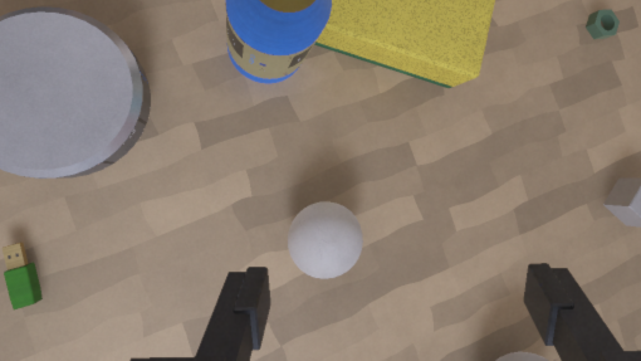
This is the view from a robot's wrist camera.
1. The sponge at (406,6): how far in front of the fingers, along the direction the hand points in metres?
0.176 m
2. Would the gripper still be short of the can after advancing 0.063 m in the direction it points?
Yes
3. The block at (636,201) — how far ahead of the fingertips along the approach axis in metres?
0.178 m
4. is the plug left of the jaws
Yes
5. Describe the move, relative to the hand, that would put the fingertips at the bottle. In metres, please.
Left by 0.041 m, up by 0.070 m, forward by 0.078 m
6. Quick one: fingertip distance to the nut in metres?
0.311 m
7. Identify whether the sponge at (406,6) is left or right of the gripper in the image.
Right
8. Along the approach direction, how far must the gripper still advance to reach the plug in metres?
0.093 m
